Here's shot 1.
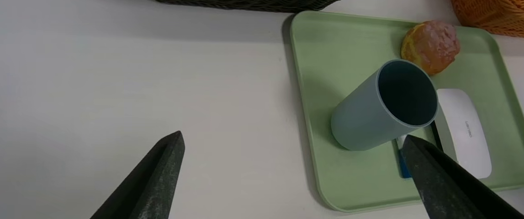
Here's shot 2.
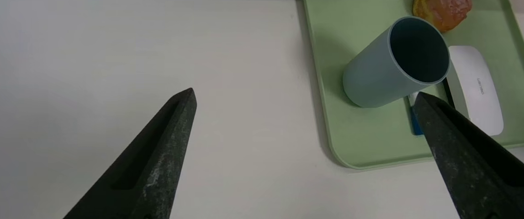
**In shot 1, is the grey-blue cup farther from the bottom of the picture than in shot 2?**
no

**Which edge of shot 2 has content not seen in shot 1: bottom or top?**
bottom

